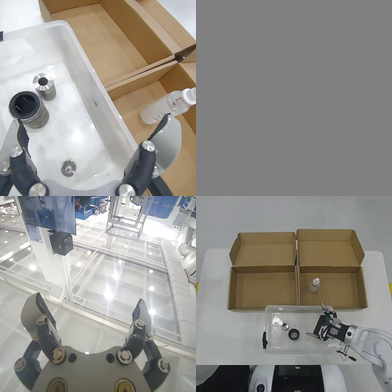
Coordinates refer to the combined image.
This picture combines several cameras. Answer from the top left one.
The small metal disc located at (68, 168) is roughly 0.9 inches across.
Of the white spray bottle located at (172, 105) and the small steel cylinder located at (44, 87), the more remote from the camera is the small steel cylinder.
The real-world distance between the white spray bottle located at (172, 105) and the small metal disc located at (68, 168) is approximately 7.5 inches.
